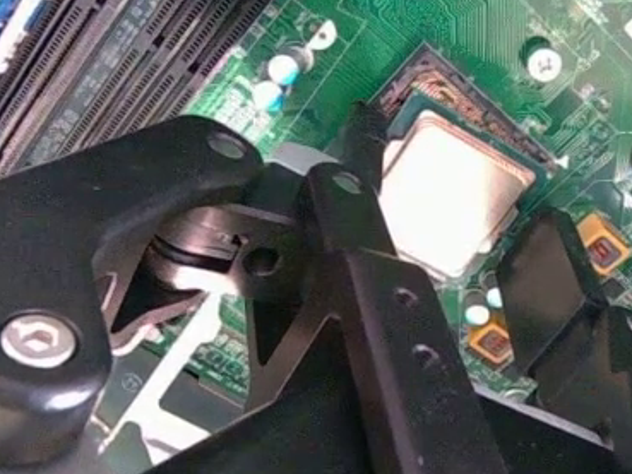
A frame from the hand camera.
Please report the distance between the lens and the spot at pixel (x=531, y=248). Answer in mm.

146 millimeters

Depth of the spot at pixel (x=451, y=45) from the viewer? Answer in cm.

13.9 centimeters

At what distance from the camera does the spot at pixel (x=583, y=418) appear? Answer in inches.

4.2 inches

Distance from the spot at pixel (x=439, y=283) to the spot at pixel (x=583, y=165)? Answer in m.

0.045 meters

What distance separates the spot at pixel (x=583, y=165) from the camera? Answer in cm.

15.1 centimeters

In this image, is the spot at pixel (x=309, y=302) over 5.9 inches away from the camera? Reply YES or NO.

NO

